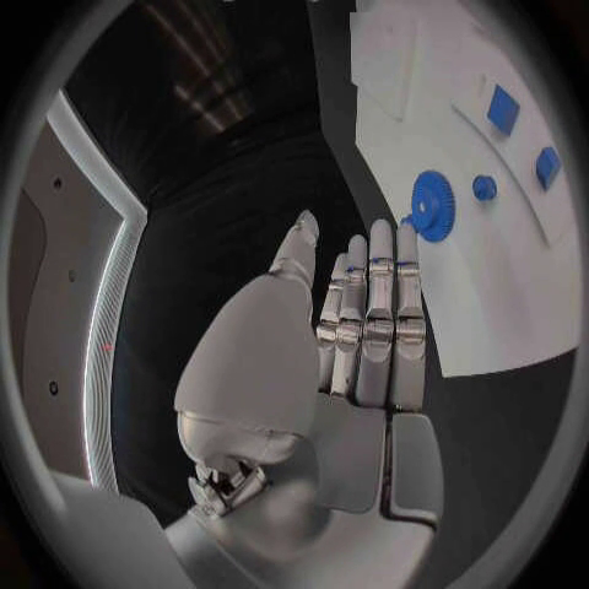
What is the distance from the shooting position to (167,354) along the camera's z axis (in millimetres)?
834

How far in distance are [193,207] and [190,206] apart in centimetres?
3.9

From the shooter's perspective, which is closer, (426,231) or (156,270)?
(426,231)

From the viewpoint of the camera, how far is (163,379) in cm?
79.9

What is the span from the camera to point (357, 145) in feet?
0.940

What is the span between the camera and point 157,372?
2.679ft

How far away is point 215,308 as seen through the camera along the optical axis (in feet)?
2.758

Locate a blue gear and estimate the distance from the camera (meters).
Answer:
(432, 204), 0.123 meters

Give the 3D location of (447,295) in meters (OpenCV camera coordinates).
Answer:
(0.168, 0.000, 0.146)

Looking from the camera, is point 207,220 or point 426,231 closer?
point 426,231

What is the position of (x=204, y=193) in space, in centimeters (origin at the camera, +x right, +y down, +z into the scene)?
(-72.3, -63.3, 109.6)

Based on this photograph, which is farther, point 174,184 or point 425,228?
point 174,184

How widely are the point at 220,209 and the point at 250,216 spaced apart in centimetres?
26.8

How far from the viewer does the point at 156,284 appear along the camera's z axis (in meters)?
0.984

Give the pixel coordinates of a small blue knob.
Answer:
[485, 189]

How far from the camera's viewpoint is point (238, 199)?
1.006m

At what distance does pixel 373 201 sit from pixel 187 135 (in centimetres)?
144.3

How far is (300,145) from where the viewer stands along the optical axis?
3.414ft

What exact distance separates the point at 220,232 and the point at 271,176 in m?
0.448
